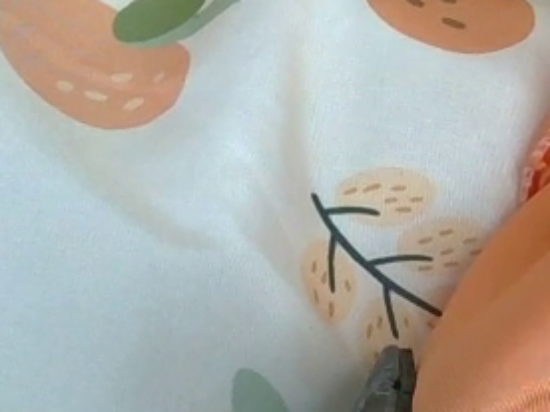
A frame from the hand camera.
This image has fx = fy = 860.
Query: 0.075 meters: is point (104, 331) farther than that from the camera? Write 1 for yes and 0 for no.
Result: 1
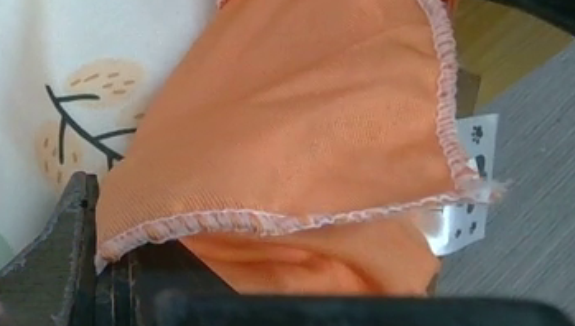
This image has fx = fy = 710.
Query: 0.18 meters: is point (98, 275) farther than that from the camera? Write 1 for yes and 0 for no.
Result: 0
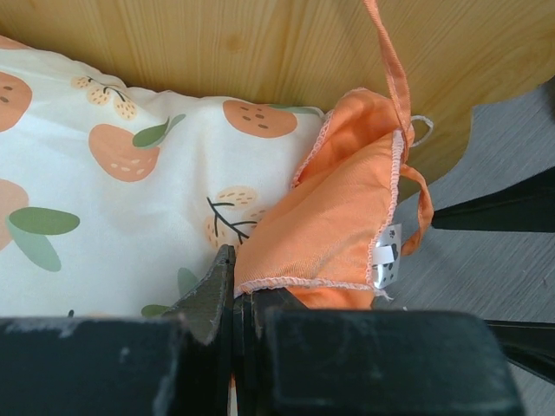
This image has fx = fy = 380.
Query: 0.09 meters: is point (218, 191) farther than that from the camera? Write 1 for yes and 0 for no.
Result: 1
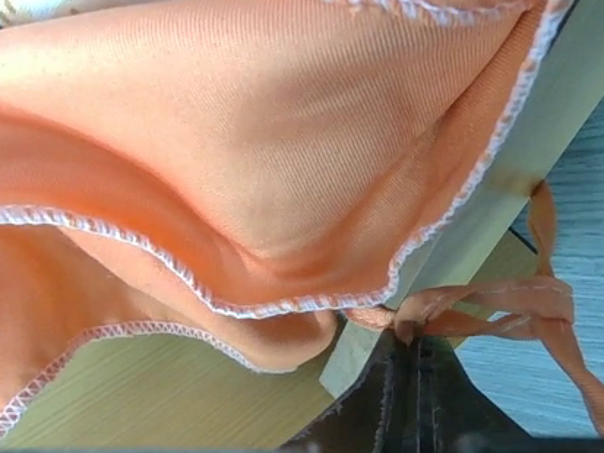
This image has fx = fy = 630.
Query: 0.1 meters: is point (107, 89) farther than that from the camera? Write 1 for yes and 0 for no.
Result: 0
